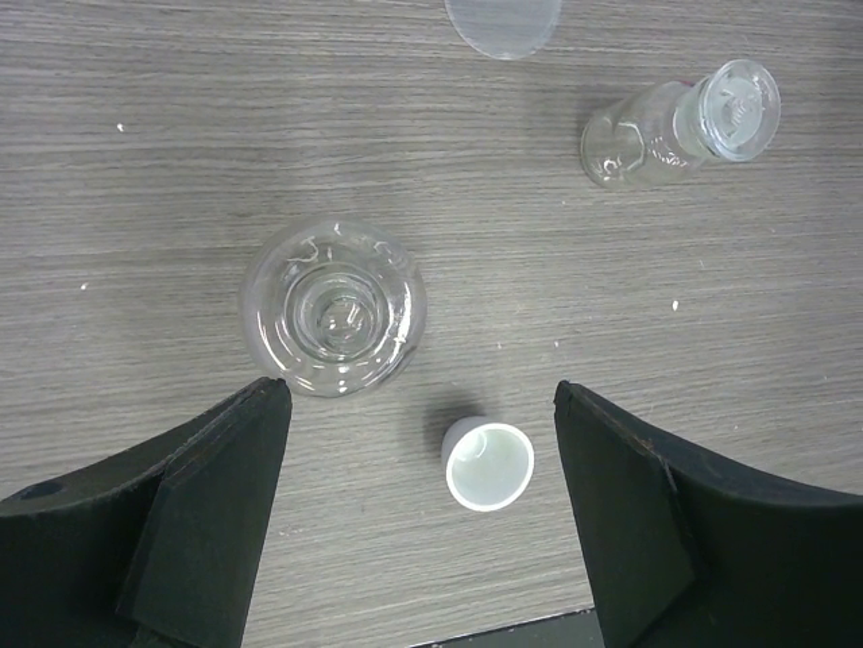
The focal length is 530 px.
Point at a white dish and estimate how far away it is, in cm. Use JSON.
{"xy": [488, 465], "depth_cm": 27.4}
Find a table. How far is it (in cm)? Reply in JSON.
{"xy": [135, 162], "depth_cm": 23.6}
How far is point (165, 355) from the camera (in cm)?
25.0
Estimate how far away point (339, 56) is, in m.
0.251
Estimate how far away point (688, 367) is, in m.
0.326
